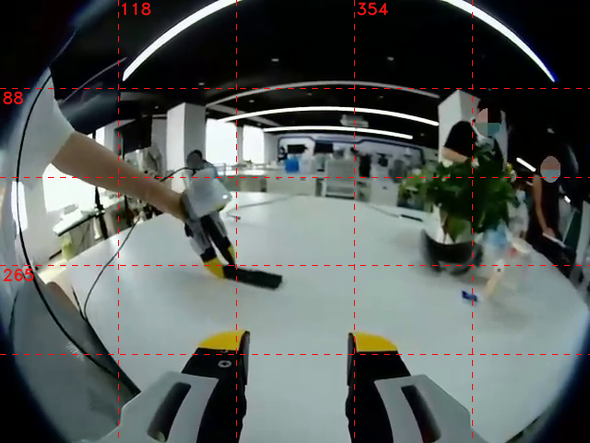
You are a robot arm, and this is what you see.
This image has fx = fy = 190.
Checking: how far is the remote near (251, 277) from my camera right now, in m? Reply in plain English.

Looks like 0.36 m.

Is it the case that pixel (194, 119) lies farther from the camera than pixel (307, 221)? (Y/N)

Y

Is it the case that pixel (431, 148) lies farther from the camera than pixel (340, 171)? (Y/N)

Y

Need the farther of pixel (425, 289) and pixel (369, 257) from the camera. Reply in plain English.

Pixel (369, 257), it's more distant.

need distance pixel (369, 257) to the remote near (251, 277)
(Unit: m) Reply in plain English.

Close to 0.29 m.

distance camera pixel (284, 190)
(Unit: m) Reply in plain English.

About 2.79 m from the camera.

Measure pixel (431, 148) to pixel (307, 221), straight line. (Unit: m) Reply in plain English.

6.14 m or so.

